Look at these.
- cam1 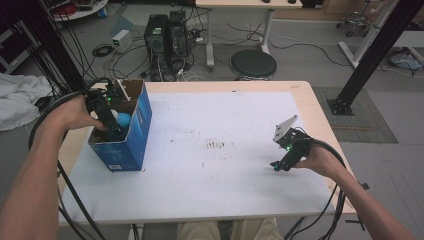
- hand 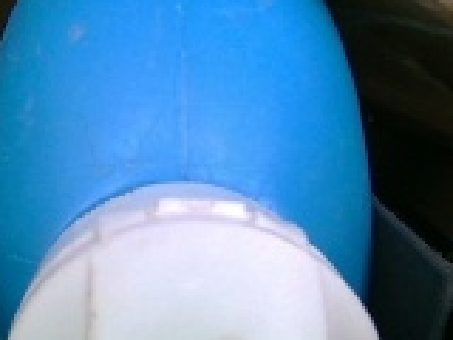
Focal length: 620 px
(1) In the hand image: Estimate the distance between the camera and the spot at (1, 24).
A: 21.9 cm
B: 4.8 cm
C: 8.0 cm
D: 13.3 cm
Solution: A
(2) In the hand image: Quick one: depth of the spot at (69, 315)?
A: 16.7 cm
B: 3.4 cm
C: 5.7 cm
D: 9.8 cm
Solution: C
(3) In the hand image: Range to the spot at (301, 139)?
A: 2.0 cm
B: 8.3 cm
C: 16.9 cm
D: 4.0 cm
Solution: B
